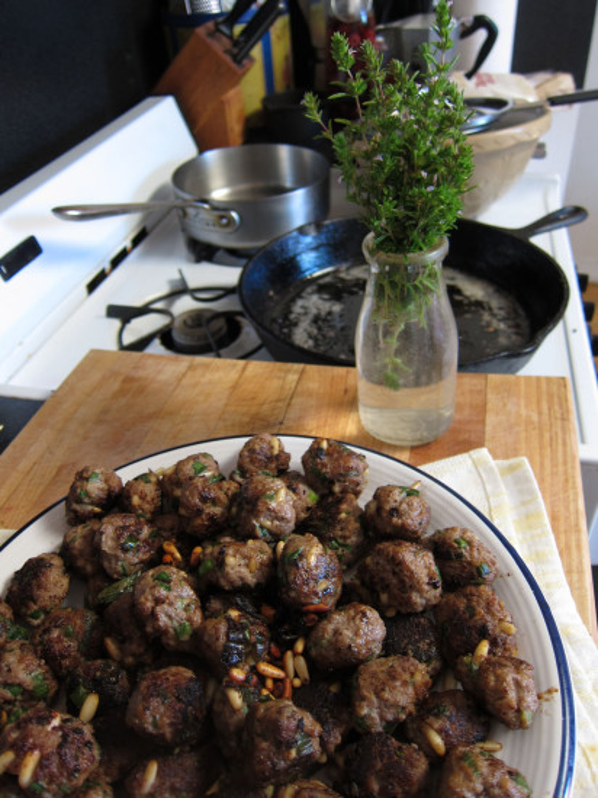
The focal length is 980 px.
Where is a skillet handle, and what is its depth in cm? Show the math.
Position in the image: (553, 221)
Edges: (511, 234), (587, 211)
Size in pixels = sqrt((587 - 511)^2 + (234 - 211)^2) = 79 px
True size ≈ 7.0 cm
Distance from the camera = focal length * true size / size in pixels = 980 * 7.0 / 79 = 86.8 cm
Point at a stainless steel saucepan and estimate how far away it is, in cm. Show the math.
Position in the image: (235, 196)
Edges: (58, 216), (328, 182)
Size in pixels = sqrt((328 - 58)^2 + (216 - 182)^2) = 272 px
True size ≈ 27.9 cm
Distance from the camera = focal length * true size / size in pixels = 980 * 27.9 / 272 = 100.5 cm
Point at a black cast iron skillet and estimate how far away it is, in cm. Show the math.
Position in the image: (475, 273)
Edges: (240, 296), (568, 288)
Size in pixels = sqrt((568 - 240)^2 + (296 - 288)^2) = 328 px
True size ≈ 28.8 cm
Distance from the camera = focal length * true size / size in pixels = 980 * 28.8 / 328 = 86.0 cm
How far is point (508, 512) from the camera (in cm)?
63.4
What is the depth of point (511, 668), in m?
0.53
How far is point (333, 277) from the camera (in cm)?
90.1
